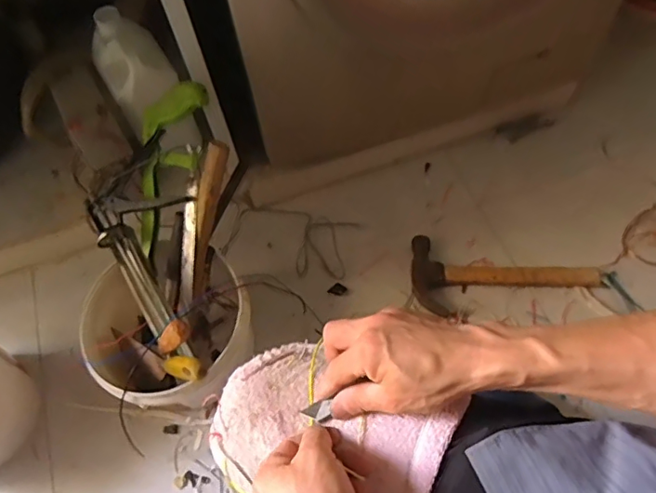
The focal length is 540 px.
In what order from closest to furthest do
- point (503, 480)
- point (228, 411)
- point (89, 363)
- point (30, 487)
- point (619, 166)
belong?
point (503, 480) < point (228, 411) < point (89, 363) < point (30, 487) < point (619, 166)

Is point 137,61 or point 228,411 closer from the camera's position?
point 228,411

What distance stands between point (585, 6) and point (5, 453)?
130.1 cm

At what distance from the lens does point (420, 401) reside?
39.9 centimetres

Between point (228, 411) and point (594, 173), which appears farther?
point (594, 173)

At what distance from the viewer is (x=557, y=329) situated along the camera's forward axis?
0.394m

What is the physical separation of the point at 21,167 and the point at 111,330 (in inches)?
15.56

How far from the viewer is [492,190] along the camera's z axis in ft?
3.195

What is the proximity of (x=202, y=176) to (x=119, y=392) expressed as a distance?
12.00 inches

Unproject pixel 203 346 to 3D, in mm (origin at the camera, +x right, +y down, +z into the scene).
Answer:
(-201, 161, 862)

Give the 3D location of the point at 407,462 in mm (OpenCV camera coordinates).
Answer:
(62, 168, 417)

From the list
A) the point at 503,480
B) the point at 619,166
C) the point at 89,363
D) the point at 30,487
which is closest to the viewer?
the point at 503,480

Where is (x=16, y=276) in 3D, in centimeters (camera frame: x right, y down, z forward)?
(-56.1, 5.4, 96.3)

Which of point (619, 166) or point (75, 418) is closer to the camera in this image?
point (75, 418)

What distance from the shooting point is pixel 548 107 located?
98.1 centimetres

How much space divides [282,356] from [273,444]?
0.090m

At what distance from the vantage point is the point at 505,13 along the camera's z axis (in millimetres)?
668

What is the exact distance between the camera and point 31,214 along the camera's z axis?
939mm

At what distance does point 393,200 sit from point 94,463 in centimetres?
65.3

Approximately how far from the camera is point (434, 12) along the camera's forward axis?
2.122 ft

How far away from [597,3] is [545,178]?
0.402 metres

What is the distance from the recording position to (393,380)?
400mm

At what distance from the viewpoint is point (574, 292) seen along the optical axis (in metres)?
0.860
